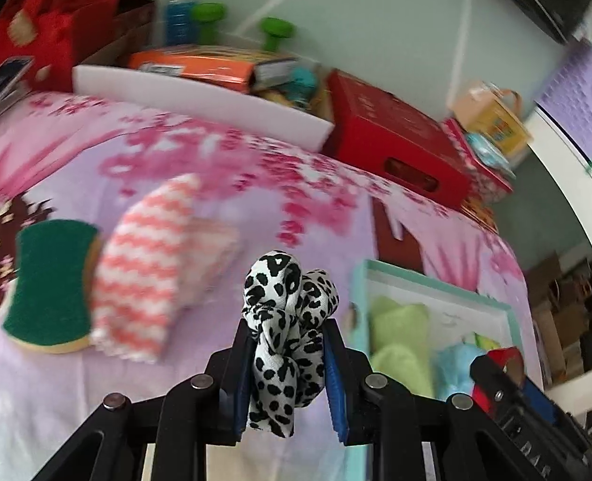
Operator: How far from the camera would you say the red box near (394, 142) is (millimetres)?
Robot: Roughly 480 mm.
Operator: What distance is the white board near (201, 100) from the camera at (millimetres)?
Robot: Around 354 mm.
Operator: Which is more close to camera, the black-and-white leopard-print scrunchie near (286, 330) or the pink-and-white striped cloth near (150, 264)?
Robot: The black-and-white leopard-print scrunchie is the nearer one.
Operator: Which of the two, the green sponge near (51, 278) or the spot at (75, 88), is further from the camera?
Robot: The spot at (75, 88) is farther.
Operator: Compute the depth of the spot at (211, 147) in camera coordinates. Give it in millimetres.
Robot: Close to 325 mm.
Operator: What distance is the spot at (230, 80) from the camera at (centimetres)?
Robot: Roughly 34.0 cm.
